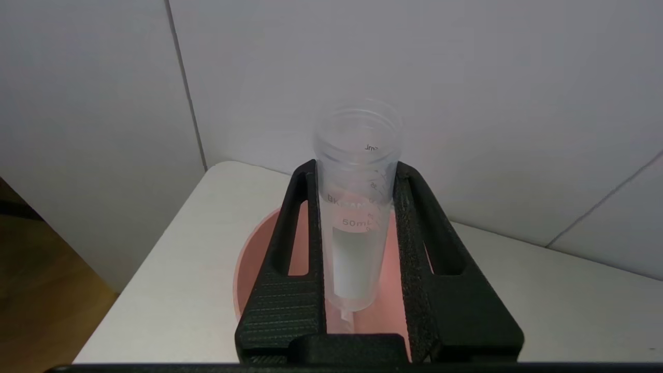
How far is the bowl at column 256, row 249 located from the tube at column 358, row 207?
15.1 centimetres

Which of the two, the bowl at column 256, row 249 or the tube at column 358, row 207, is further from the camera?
The bowl

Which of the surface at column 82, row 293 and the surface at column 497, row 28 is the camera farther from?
The surface at column 82, row 293

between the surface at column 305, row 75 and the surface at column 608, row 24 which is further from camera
The surface at column 305, row 75

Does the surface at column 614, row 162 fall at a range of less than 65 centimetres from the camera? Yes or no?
Yes

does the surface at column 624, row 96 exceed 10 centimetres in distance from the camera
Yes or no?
Yes

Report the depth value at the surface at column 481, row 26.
22.0 centimetres

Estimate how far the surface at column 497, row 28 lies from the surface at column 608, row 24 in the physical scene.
6.2 centimetres

